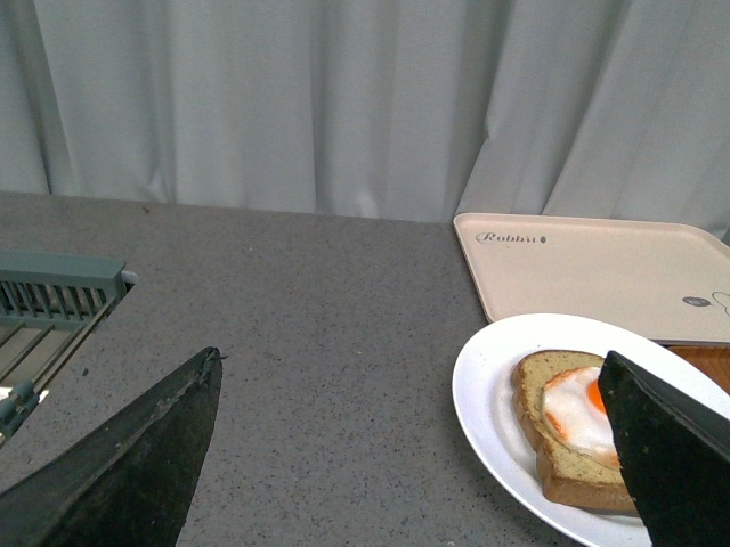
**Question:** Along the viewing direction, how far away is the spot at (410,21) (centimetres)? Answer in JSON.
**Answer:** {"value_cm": 53.2}

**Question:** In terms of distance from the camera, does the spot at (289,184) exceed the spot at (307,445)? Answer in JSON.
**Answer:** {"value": true}

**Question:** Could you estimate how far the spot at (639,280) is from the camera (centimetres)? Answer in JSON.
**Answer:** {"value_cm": 57.8}

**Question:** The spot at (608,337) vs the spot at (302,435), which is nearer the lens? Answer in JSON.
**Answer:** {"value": "spot at (302,435)"}

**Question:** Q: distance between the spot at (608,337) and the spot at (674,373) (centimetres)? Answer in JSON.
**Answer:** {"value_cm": 5.9}

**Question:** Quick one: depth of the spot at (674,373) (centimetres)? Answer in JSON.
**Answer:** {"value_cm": 38.4}

